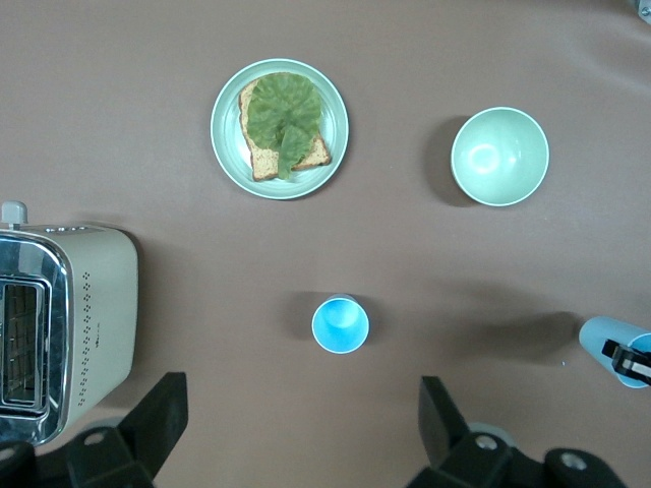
The distance between the lens and the spot at 43,342 is 0.440 m.
In this image, the depth of the spot at 146,21 is roughly 0.577 m.
The picture puts the spot at 255,331 at a depth of 0.622 m.
Seen from the camera, the spot at 200,458 lies at a depth of 0.643 m.
The distance from the camera to the spot at 215,200 comes out to 0.602 m.
The distance separating the spot at 146,21 and the spot at 215,200 is roughly 0.280 m.
The spot at 159,316 lies at roughly 0.620 m from the camera.
From where the picture was taken, the spot at 531,122 is about 0.541 m away.
